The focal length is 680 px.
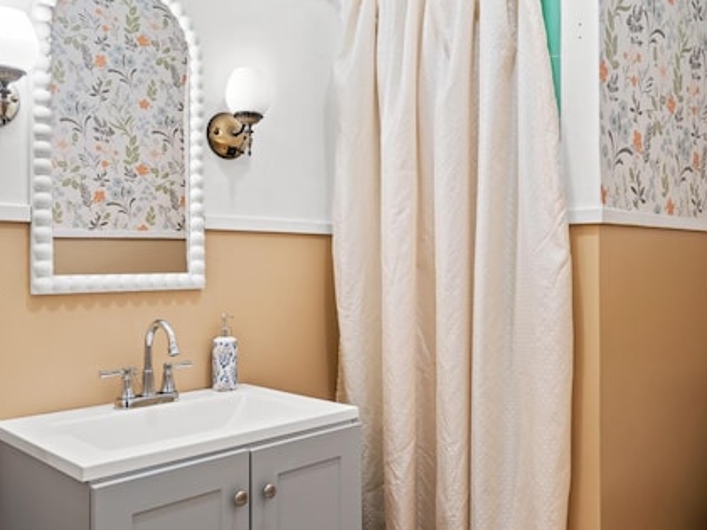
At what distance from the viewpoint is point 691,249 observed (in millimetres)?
2027

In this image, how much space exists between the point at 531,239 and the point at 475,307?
23cm

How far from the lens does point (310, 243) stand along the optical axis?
2.14 meters

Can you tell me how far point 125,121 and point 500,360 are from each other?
114 cm

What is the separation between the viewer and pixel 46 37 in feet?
5.39

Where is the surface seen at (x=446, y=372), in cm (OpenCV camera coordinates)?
(25, 29, 181)

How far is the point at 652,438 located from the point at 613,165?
78cm

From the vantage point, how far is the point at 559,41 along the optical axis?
1.71 metres

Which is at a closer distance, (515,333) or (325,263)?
(515,333)

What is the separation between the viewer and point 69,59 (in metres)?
1.68

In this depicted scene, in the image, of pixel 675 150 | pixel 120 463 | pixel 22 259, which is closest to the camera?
pixel 120 463

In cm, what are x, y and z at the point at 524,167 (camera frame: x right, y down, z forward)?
(43, -25, 169)

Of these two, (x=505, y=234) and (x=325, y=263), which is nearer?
(x=505, y=234)

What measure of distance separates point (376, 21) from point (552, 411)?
1.26 m

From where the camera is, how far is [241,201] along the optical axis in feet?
6.51

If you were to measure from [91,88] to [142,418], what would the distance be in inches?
31.4

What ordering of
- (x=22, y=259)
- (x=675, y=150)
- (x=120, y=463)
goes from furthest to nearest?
(x=675, y=150)
(x=22, y=259)
(x=120, y=463)

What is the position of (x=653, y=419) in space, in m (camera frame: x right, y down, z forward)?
(0.85, 0.44, 1.84)

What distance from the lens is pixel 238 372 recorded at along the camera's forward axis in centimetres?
196

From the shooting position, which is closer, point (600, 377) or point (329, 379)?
point (600, 377)

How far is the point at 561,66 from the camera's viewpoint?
67.0 inches

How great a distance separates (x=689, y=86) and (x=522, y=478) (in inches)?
51.3

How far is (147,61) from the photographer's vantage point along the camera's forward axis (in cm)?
181
